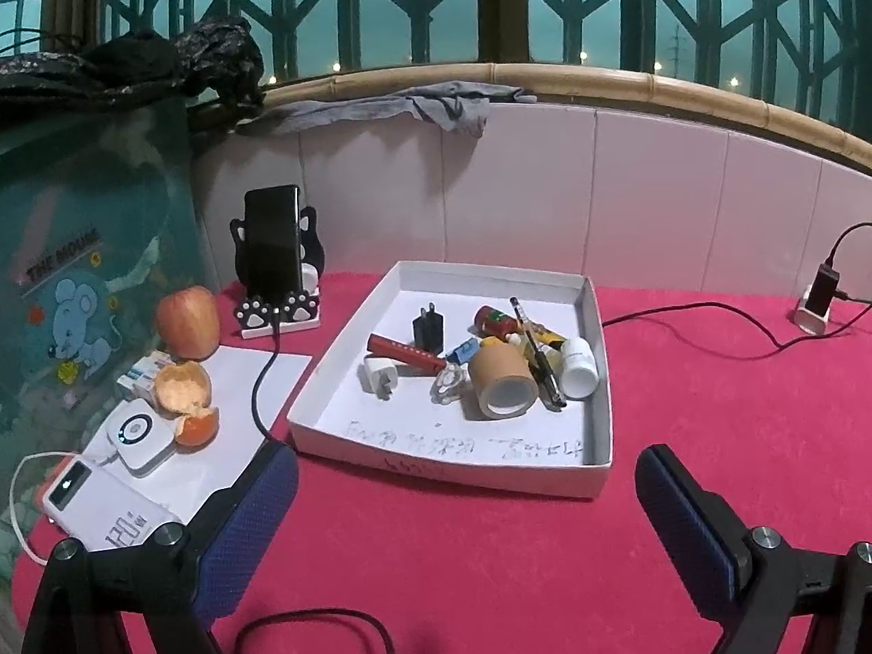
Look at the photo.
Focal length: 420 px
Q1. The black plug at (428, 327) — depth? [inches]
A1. 16.5in

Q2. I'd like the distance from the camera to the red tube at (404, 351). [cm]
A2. 39.7cm

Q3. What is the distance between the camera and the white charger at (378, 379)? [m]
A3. 0.384m

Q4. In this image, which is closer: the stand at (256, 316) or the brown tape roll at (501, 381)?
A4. The brown tape roll

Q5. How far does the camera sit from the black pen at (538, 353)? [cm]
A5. 40.8cm

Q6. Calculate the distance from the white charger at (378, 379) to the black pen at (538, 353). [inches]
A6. 6.1in

